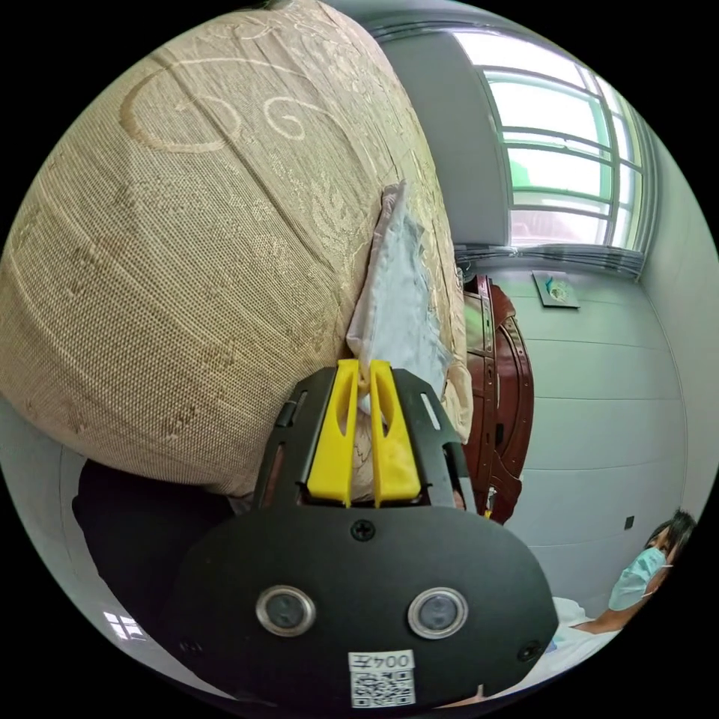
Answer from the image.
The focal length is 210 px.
Operator: How far is it from the spot at pixel (447, 290) over to the spot at pixel (316, 349) in mm? Answer in a sentence.
Robot: As the crow flies, the spot at pixel (447, 290) to the spot at pixel (316, 349) is 1957 millimeters.
Operator: How far apart are the spot at pixel (172, 381) and the spot at pixel (208, 262) in real space, point to point in mm? Answer in a sentence.
Robot: The segment joining the spot at pixel (172, 381) and the spot at pixel (208, 262) has a length of 112 millimeters.
Operator: Need depth of the spot at pixel (316, 349) from the camera. (Unit: mm) Answer in a sentence.
Robot: The spot at pixel (316, 349) sits 309 millimeters from the camera.
Operator: What distance is the spot at pixel (374, 180) from the camera at in mm? Answer in a sentence.
Robot: Seen from the camera, the spot at pixel (374, 180) lies at a depth of 457 millimeters.
